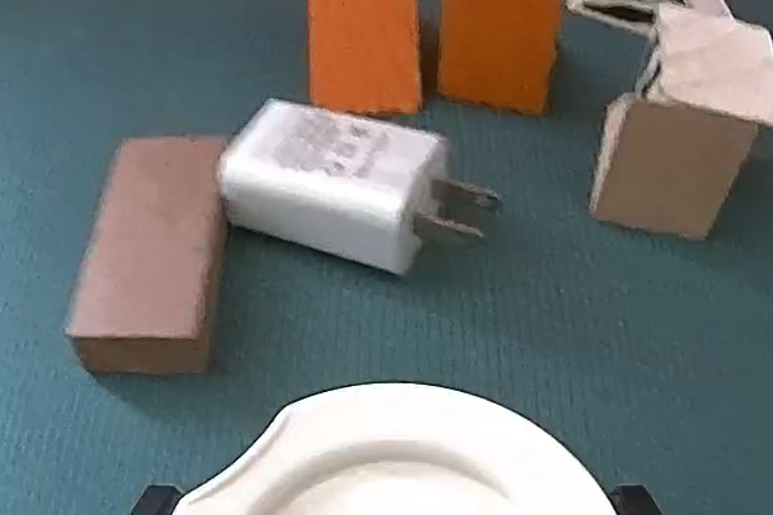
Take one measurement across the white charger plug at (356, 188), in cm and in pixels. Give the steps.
Actual size ≈ 3.1 cm
Endpoints: (337, 255), (377, 120)
Size in pixels = √((377 − 337)² + (255 − 120)²) = 141 px
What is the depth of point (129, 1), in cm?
24.4
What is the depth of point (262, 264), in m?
0.167
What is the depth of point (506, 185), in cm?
18.5
